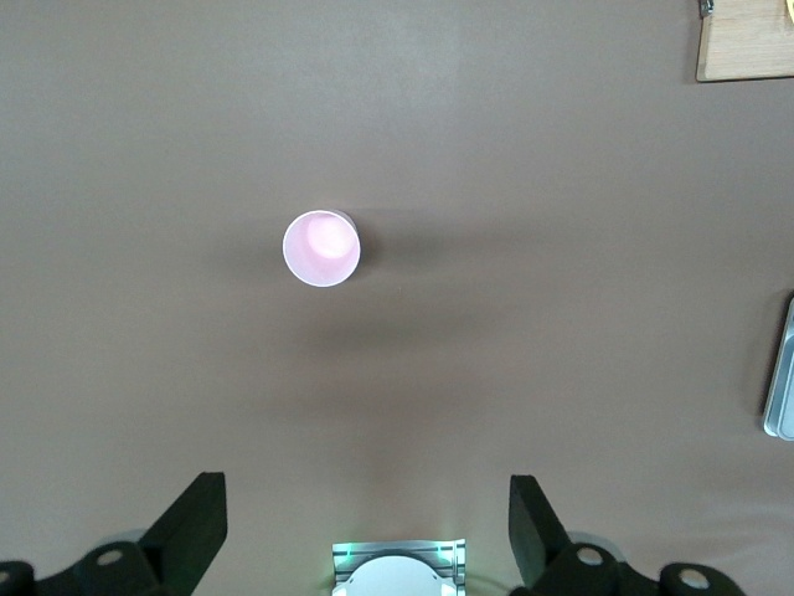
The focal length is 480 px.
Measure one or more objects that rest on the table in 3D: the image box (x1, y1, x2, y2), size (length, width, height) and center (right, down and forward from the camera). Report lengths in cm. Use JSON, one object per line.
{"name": "white cup", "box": [283, 210, 361, 287], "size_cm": [7.4, 6.6, 6.4], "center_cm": [-7.9, -5.6, 52.3]}

